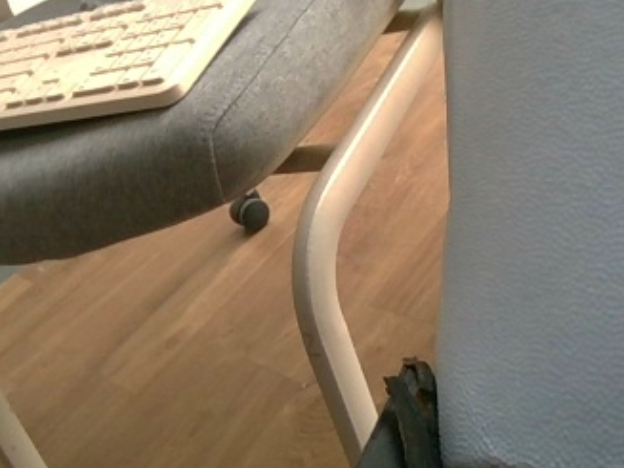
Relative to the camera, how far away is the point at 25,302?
1.444 meters

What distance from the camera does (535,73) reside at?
0.074 meters

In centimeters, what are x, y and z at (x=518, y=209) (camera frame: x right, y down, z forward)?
(2.0, -0.2, 7.4)

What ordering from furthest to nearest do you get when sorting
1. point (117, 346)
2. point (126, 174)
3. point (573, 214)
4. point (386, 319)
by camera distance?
point (117, 346) → point (386, 319) → point (126, 174) → point (573, 214)

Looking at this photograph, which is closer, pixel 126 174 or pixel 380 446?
pixel 380 446

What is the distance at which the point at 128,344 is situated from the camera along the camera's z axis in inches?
46.94

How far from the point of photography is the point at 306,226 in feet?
1.626

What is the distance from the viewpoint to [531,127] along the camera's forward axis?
0.073 meters

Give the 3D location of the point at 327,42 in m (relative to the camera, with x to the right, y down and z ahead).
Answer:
(0.011, -0.131, 0.521)

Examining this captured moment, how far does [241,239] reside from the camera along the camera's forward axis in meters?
1.305

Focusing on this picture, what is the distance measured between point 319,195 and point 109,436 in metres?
0.662

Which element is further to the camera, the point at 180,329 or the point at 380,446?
the point at 180,329

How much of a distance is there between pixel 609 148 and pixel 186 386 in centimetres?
102.1

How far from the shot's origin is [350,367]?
0.522 meters

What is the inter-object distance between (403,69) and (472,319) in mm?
473

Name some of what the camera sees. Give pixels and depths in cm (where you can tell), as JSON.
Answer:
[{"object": "keyboard", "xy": [35, 69]}, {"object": "office chair", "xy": [149, 119], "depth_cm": 44.6}]

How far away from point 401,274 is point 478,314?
0.938 m

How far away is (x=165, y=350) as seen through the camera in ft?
3.730
